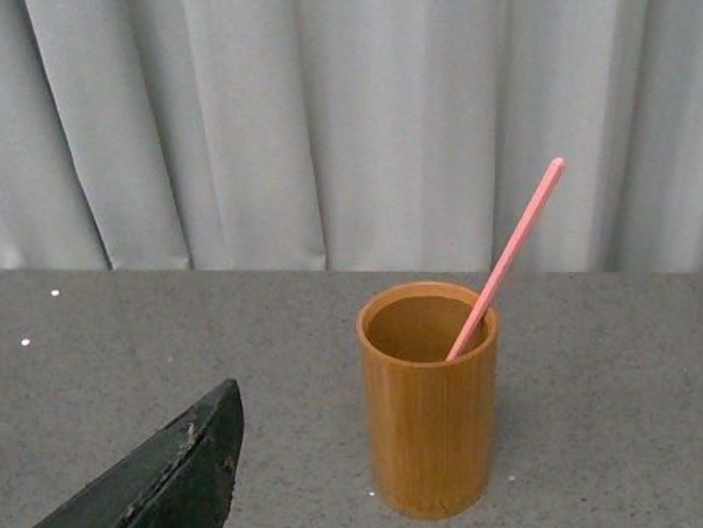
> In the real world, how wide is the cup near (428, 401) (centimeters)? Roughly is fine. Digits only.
7
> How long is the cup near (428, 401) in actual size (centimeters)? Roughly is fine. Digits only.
15
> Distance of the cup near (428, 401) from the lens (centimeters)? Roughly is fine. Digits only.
35
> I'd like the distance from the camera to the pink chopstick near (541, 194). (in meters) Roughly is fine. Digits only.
0.36
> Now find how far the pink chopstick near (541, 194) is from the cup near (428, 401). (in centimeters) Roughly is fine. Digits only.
13
